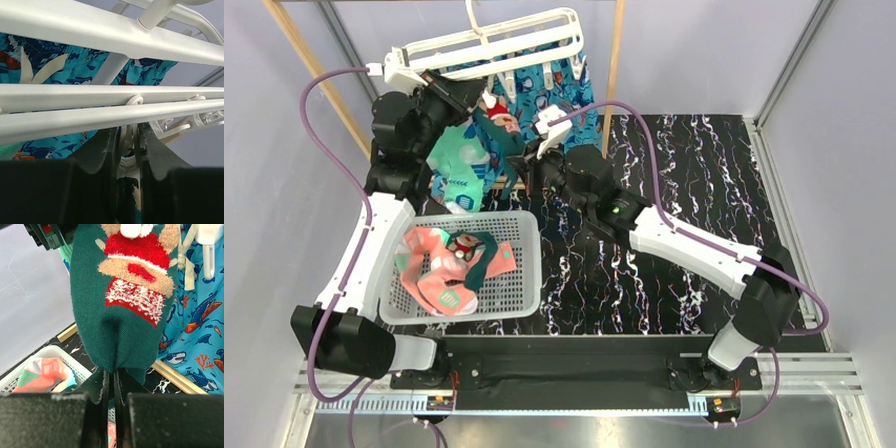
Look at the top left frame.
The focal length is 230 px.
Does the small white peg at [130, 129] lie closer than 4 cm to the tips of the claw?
yep
